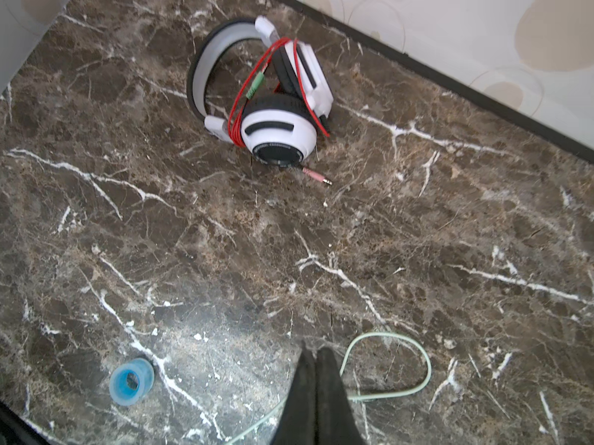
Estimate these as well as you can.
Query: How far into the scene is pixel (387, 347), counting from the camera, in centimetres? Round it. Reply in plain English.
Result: Pixel (387, 347) sits 33 cm from the camera.
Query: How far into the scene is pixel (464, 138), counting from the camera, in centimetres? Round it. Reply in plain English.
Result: Pixel (464, 138) sits 35 cm from the camera.
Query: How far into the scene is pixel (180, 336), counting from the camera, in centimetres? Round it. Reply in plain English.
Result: Pixel (180, 336) sits 37 cm from the camera.
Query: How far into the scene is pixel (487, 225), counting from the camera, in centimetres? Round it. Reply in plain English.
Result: Pixel (487, 225) sits 33 cm from the camera.
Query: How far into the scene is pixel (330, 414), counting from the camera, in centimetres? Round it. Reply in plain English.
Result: Pixel (330, 414) sits 6 cm from the camera.
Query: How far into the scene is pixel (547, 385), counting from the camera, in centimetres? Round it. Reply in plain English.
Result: Pixel (547, 385) sits 30 cm from the camera.
